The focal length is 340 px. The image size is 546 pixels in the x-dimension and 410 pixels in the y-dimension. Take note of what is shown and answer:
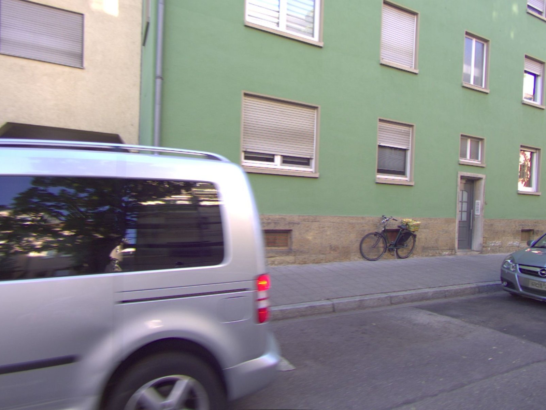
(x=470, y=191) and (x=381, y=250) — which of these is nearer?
(x=381, y=250)

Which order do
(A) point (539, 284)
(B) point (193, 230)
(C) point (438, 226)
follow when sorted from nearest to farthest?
(B) point (193, 230)
(A) point (539, 284)
(C) point (438, 226)

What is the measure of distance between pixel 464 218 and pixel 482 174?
1459 mm

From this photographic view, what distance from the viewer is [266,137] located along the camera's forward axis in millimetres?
7523

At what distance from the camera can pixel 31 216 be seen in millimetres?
2056

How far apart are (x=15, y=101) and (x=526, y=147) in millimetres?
15643

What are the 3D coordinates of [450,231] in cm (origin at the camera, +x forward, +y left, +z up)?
(1009, -541, -76)

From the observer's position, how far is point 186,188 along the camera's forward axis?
2162 millimetres

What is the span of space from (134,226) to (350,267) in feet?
20.5

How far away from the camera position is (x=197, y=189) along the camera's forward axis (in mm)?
2123

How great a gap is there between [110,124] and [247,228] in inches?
314

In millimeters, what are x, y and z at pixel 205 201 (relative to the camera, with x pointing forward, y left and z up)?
(2264, 448, 23)

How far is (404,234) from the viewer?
9.06 m

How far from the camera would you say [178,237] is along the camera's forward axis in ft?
6.70

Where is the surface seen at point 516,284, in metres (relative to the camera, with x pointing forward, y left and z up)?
(5.78, -4.27, -1.33)

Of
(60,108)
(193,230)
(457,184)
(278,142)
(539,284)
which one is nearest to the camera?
(193,230)

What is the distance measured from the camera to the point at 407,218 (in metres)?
9.18

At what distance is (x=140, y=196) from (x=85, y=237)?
51 cm

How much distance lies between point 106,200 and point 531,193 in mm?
14359

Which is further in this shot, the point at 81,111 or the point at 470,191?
the point at 470,191

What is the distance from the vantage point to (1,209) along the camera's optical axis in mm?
1841

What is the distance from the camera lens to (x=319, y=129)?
26.3 ft

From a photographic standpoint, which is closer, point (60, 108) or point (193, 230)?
point (193, 230)
